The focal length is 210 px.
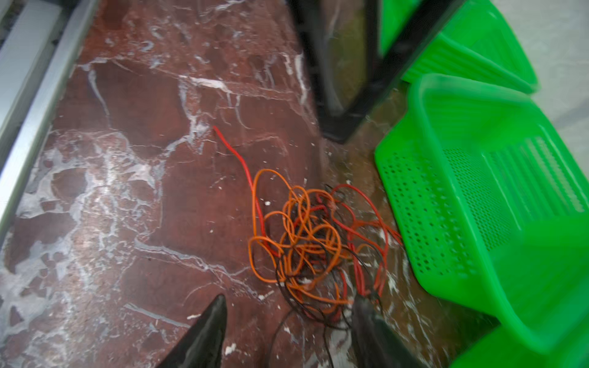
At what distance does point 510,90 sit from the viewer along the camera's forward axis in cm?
32.0

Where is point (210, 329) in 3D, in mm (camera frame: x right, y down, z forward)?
(-27, 47, 73)

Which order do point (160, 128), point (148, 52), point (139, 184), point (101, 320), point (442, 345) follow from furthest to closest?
point (442, 345)
point (148, 52)
point (160, 128)
point (139, 184)
point (101, 320)

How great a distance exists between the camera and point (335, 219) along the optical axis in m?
0.240

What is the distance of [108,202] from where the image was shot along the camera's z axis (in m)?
0.163

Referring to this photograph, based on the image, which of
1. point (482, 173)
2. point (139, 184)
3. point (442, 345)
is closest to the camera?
point (139, 184)

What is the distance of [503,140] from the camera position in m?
0.396

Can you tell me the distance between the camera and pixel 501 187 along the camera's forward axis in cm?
40.2

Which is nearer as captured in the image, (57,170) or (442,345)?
(57,170)

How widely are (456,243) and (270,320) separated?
0.599 ft

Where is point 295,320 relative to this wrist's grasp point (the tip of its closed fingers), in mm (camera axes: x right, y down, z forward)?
(9, 65, 95)

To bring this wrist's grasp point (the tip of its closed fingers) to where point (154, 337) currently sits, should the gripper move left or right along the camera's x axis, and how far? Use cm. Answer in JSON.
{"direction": "left", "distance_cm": 9.4}

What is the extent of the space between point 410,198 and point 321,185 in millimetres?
102

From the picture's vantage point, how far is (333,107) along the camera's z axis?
0.095 meters

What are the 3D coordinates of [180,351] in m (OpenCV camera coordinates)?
(-0.033, 0.048, 0.064)

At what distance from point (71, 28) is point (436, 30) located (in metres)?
0.293

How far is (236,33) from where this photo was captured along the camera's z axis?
0.892ft

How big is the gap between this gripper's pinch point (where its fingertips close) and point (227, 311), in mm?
102

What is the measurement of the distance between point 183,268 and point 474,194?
46.0 centimetres

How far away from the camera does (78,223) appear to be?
0.152 meters

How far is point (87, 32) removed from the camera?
0.651 feet

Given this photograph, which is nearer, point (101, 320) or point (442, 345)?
point (101, 320)

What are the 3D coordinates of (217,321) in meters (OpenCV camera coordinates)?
(-0.027, 0.049, 0.081)

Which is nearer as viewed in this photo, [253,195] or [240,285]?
[240,285]

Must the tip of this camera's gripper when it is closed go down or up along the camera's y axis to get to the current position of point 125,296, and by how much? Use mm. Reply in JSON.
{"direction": "down", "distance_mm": 25}

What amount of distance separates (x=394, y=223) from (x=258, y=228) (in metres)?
0.185

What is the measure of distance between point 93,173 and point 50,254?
0.059 metres
